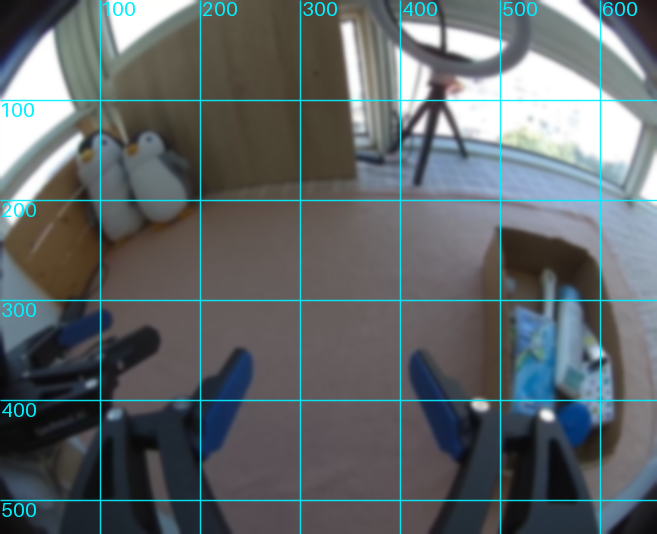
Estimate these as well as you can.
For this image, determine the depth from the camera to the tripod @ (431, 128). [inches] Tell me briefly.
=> About 14.0 inches.
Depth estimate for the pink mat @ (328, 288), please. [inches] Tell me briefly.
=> 12.2 inches, roughly.
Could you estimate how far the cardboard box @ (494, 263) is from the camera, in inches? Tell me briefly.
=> 9.3 inches.
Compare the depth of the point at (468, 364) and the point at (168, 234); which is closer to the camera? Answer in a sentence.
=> The point at (468, 364) is closer to the camera.
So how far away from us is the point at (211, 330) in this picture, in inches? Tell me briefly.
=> 11.7 inches from the camera.
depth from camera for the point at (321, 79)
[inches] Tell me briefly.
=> Roughly 12.7 inches.
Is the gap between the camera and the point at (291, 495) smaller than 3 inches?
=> no
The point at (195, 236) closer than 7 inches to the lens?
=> no
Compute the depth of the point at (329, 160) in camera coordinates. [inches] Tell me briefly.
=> About 17.0 inches.
